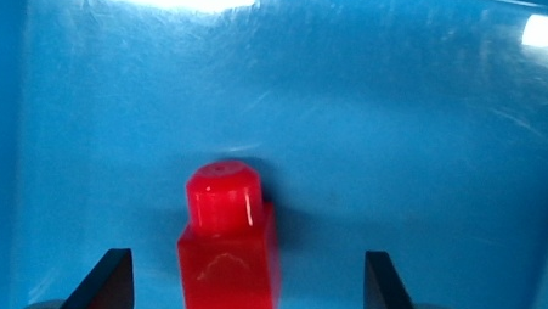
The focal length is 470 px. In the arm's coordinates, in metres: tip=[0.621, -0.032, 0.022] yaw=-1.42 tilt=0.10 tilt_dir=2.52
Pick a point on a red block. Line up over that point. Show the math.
Red block: at (229, 253)
Going straight down, the gripper lands at: (247, 285)
Error right in the picture ~ -0.005 m
Error up in the picture ~ 0.014 m
Picture right, in the arm's axes = (cos(yaw), sin(yaw)) = (cos(-1.42), sin(-1.42)) = (0.150, -0.989)
Picture up, in the arm's axes = (-sin(yaw), cos(yaw)) = (0.989, 0.150)
Move = error right * picture right + error up * picture up = -0.005 * (0.150, -0.989) + 0.014 * (0.989, 0.150) = (0.013, 0.007) m
New position = tip + move = (0.621, -0.032) + (0.013, 0.007) = (0.634, -0.025) m
Length of the move = sqrt(0.013**2 + 0.007**2) = 0.015 m
Already lined up (within 0.02 m)? 0.015 < 0.02, so yes
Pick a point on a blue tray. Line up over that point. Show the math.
Blue tray: at (431, 68)
Going straight down, the gripper lands at: (247, 285)
Error right in the picture ~ 0.067 m
Error up in the picture ~ 0.073 m
Picture right, in the arm's axes = (cos(yaw), sin(yaw)) = (cos(-1.42), sin(-1.42)) = (0.150, -0.989)
Picture up, in the arm's axes = (-sin(yaw), cos(yaw)) = (0.989, 0.150)
Move = error right * picture right + error up * picture up = 0.067 * (0.150, -0.989) + 0.073 * (0.989, 0.150) = (0.082, -0.055) m
New position = tip + move = (0.621, -0.032) + (0.082, -0.055) = (0.703, -0.087) m
Length of the move = sqrt(0.082**2 + (-0.055)**2) = 0.099 m
Already lined up (within 0.02 m)? 0.099 >= 0.02, so no
